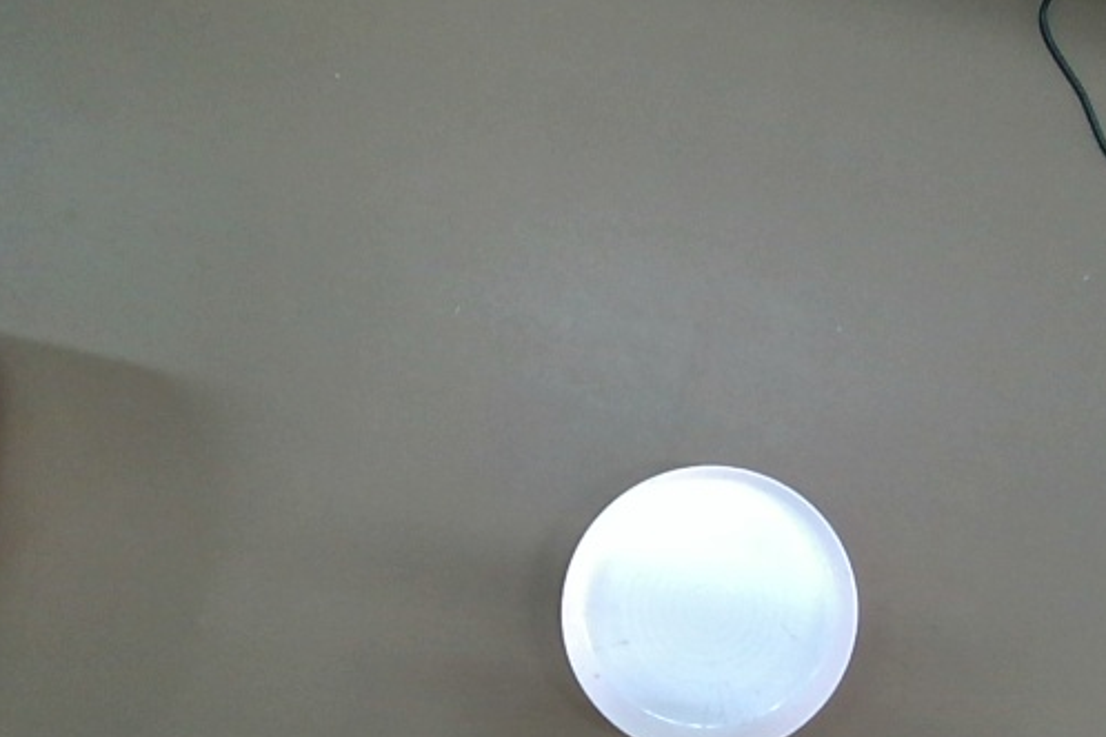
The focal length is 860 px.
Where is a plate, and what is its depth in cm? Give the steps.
Pixel: (711, 589)
Edges: (562, 612), (856, 612)
Size in pixels = 856 - 562 = 294 px
Real size ~ 18.3 cm
Distance = focal length * real size / size in pixels = 860 * 18.3 / 294 = 53.5 cm
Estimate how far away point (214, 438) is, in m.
0.543
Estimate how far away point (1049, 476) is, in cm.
54.7
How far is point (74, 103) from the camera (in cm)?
52.8
